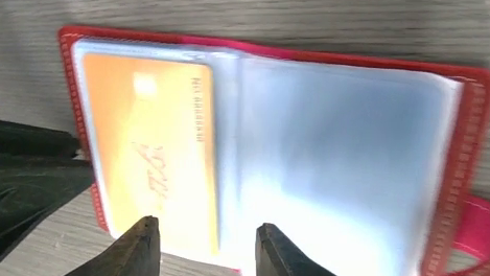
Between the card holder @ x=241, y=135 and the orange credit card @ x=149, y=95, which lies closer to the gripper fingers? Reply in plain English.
It's the card holder that's closer.
